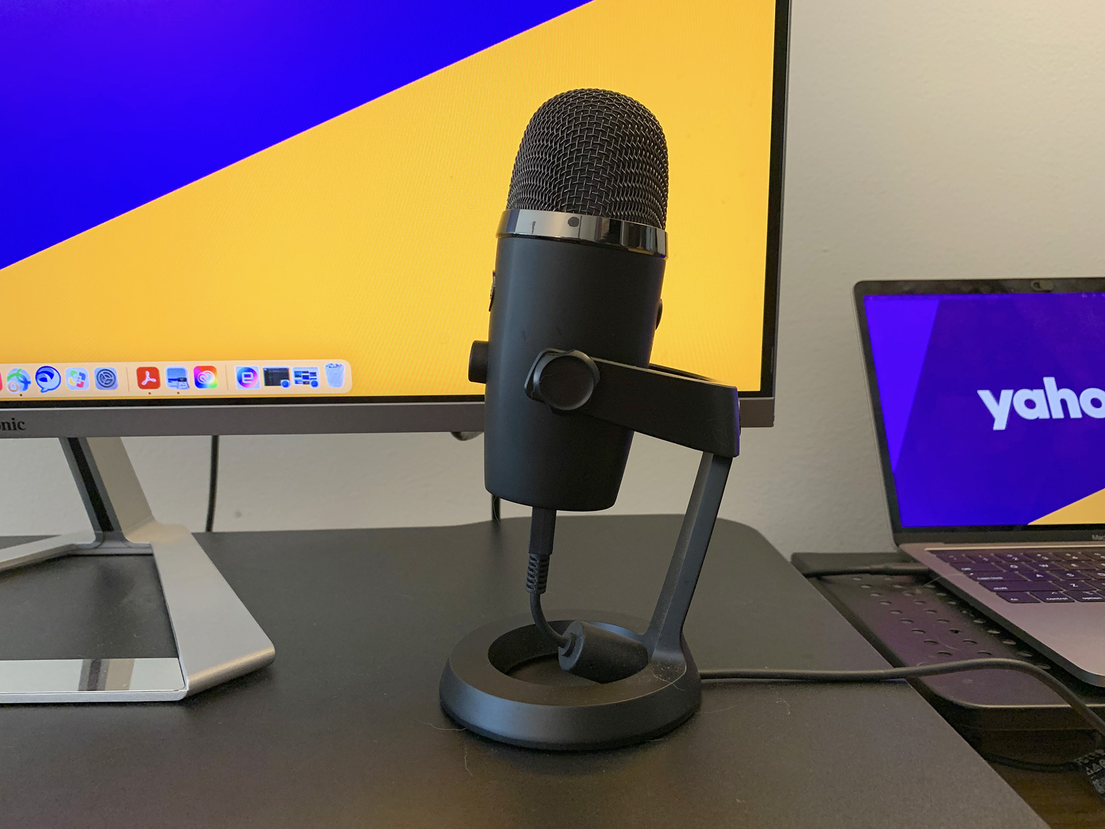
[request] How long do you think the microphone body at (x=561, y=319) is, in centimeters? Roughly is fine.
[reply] ~9 cm
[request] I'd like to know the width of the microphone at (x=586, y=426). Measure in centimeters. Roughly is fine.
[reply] ~9 cm
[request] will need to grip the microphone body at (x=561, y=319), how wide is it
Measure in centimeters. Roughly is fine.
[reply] ~5 cm
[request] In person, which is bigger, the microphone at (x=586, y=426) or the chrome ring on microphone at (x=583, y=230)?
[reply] the microphone
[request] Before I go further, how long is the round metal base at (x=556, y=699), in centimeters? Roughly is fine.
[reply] ~9 cm
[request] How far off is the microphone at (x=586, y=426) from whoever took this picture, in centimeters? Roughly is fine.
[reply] ~37 cm
